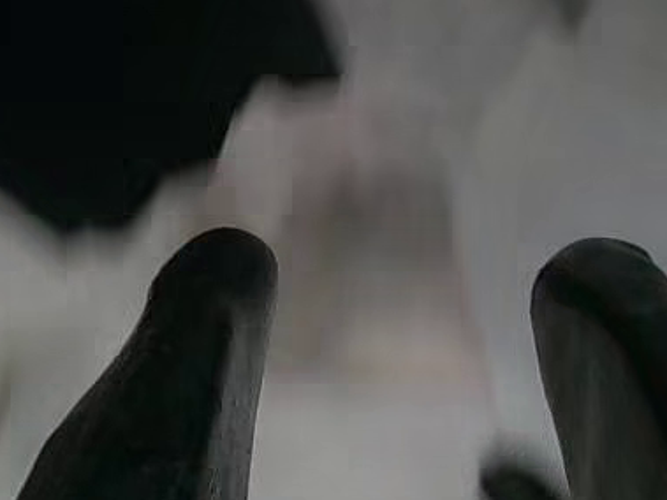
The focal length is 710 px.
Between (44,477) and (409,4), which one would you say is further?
(409,4)

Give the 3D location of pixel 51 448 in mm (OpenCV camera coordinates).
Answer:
(-25, 18, 63)

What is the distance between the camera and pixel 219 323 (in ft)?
0.248

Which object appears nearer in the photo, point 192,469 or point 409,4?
point 192,469

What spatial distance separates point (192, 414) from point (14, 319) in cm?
78.7

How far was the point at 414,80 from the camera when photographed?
78.3 centimetres

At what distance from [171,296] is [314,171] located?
2.231 ft

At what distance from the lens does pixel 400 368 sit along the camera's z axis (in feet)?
2.240

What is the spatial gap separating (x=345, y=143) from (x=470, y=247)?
17.5 cm

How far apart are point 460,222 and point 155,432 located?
0.677m

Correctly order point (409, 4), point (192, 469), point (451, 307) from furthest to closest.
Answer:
point (409, 4), point (451, 307), point (192, 469)

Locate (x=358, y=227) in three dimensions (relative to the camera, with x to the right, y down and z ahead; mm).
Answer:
(26, -22, 728)

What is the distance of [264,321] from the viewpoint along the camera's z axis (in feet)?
0.313

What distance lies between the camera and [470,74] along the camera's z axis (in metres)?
0.783

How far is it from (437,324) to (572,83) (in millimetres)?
320

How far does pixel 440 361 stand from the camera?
680 millimetres

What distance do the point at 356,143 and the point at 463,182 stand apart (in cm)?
12.2

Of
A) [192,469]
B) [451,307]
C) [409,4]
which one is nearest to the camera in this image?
[192,469]

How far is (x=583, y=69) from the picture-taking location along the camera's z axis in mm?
785

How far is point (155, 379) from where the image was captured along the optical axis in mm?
67

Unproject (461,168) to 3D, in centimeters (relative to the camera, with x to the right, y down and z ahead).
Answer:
(13.6, -8.6, 74.4)

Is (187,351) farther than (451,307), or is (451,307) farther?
(451,307)

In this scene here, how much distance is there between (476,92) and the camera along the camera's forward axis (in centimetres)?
77.6
